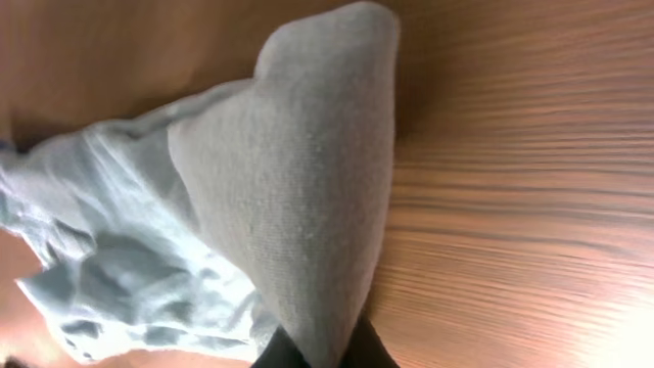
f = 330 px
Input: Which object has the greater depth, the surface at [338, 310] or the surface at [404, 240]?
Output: The more distant is the surface at [404, 240].
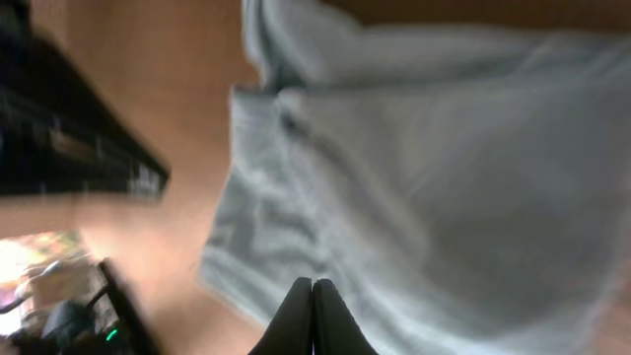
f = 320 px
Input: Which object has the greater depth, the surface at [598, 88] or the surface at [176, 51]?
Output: The more distant is the surface at [176, 51].
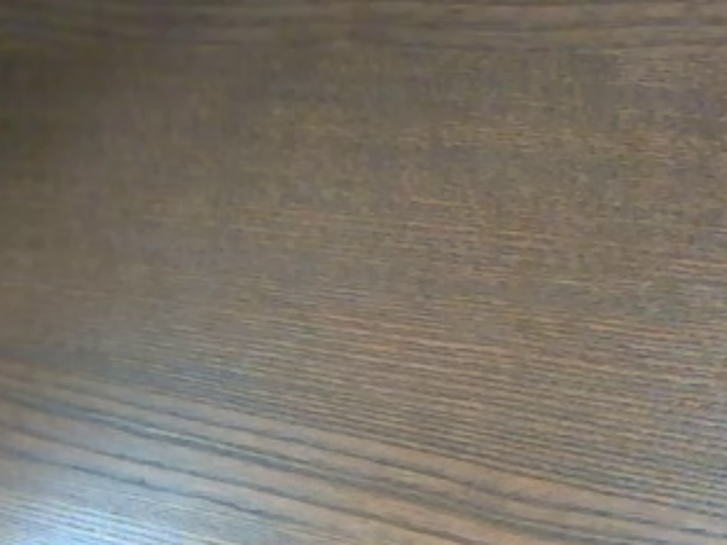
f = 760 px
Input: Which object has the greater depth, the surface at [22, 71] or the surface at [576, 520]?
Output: The more distant is the surface at [22, 71].
